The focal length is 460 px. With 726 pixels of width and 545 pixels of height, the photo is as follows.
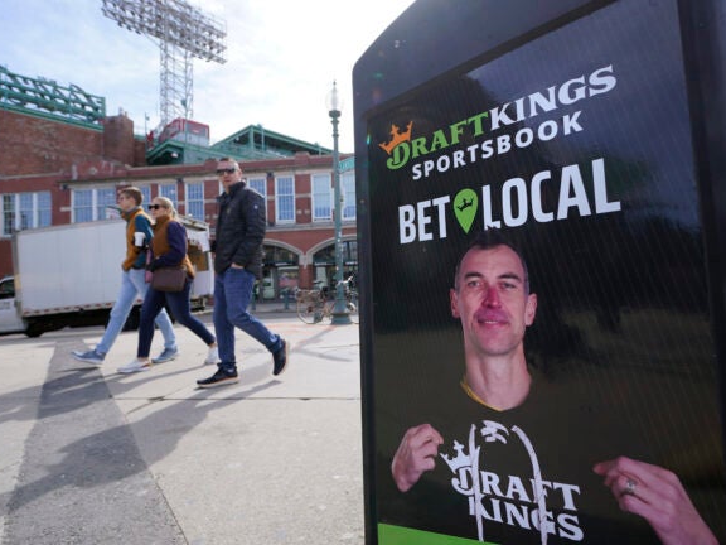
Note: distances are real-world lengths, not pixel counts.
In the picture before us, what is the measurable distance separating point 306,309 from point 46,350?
21.8ft

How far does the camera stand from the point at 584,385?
865mm

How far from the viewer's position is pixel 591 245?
2.82 ft

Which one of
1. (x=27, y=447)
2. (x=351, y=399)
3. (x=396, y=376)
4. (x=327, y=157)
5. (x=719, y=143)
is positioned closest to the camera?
(x=719, y=143)

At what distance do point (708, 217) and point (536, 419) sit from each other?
0.47 meters

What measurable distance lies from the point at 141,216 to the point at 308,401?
2871 mm

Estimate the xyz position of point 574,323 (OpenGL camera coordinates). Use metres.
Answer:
(0.40, -0.10, -0.88)

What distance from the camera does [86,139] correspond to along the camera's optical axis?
32.2 metres

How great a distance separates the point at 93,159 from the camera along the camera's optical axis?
3196 cm

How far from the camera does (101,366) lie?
5.03m

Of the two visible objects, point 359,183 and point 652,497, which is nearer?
point 652,497

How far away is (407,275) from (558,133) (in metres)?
0.47

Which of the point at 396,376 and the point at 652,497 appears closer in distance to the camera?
the point at 652,497

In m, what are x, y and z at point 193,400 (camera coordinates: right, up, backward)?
(-1.22, -0.92, -3.34)

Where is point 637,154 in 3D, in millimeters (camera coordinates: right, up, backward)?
(481, 206, -809)

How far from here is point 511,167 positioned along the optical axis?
98cm

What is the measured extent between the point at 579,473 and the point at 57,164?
36905mm

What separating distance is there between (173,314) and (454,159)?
12.9 feet

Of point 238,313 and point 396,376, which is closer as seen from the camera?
point 396,376

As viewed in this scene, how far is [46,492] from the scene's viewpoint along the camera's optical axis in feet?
6.30

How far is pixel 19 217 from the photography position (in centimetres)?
2716

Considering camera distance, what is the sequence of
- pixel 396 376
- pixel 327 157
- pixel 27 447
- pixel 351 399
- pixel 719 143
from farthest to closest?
pixel 327 157, pixel 351 399, pixel 27 447, pixel 396 376, pixel 719 143

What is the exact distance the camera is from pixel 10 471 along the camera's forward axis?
2169mm
